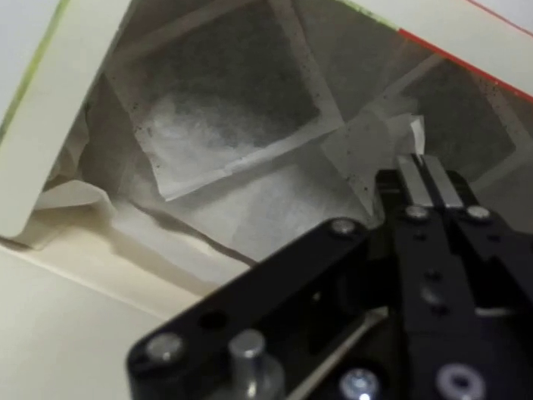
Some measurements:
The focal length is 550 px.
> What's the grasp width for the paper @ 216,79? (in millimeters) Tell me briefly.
I'd put it at 76 millimeters.
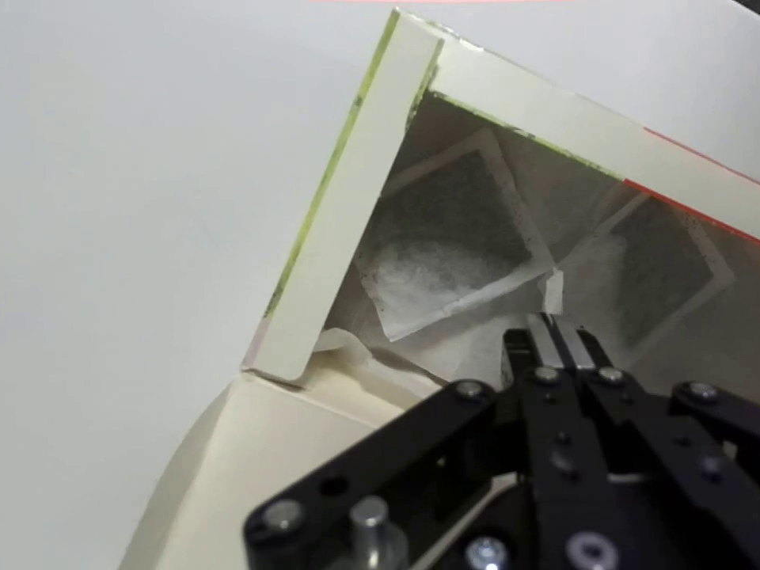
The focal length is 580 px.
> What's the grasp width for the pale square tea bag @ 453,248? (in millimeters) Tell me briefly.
I'd put it at 76 millimeters.
